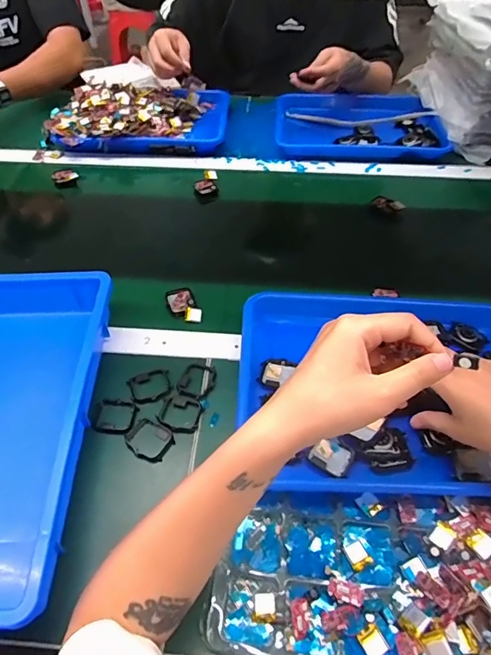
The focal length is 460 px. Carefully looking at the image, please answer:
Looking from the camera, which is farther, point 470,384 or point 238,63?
point 238,63

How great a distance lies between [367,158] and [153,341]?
52.0 centimetres

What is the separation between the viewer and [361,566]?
0.400m

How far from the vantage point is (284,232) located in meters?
1.232

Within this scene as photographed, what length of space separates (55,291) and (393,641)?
1.644 ft

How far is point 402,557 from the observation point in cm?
40.4

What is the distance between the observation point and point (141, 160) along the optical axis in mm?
857

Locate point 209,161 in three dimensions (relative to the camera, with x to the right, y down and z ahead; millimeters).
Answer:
(-65, -302, 835)

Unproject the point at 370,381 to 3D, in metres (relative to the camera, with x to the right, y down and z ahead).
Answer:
(0.076, 0.033, 0.279)

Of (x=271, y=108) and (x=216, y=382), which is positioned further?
(x=271, y=108)

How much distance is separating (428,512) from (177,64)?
809mm

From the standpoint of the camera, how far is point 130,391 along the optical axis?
516 millimetres

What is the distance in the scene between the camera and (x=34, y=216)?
1.367m

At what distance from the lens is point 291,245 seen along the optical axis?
1.247 metres

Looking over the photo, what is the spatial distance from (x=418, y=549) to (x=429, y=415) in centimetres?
11.9

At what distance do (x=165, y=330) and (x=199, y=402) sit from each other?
119 millimetres

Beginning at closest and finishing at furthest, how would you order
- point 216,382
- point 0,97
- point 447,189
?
1. point 216,382
2. point 447,189
3. point 0,97

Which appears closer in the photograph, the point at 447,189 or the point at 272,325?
the point at 272,325

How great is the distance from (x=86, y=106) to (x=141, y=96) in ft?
0.342

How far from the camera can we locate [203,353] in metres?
0.554

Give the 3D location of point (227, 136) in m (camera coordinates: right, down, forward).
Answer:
(-0.033, -0.358, 0.863)

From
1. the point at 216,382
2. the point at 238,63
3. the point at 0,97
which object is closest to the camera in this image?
the point at 216,382

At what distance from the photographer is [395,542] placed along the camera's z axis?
412 mm
